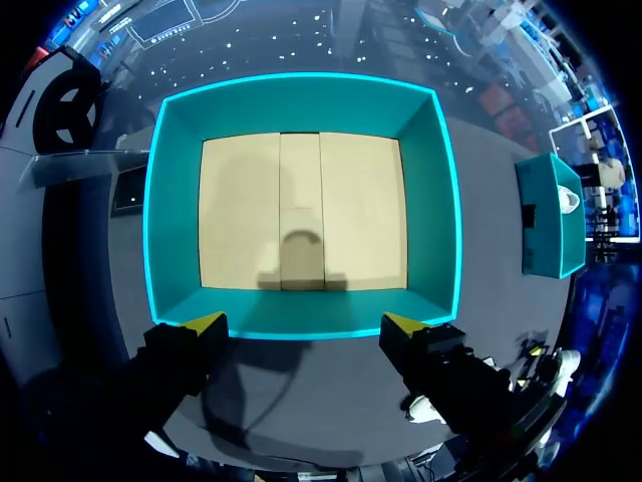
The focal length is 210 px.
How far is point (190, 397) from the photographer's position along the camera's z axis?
337 millimetres

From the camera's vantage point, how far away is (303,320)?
22.8cm

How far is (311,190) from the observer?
33.2 cm

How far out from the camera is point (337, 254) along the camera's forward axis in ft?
1.098

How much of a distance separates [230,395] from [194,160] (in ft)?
1.532

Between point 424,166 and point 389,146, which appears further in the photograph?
point 389,146

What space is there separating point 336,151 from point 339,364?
37.6 cm

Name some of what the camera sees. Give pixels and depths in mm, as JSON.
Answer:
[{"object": "shoebox", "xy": [301, 105], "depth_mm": 255}]

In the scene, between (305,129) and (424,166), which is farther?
(305,129)

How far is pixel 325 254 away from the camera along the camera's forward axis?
0.334 metres

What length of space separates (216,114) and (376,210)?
11.67 inches

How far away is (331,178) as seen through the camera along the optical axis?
33.2 cm

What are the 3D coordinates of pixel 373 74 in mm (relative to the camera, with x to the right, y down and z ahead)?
(128, -352, 338)

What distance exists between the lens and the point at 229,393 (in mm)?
338

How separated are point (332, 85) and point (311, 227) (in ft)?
0.693

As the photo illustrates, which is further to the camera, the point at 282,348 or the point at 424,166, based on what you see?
the point at 282,348

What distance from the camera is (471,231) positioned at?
34.8 centimetres

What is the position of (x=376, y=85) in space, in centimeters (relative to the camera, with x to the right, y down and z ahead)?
(7.9, -19.3, 20.6)
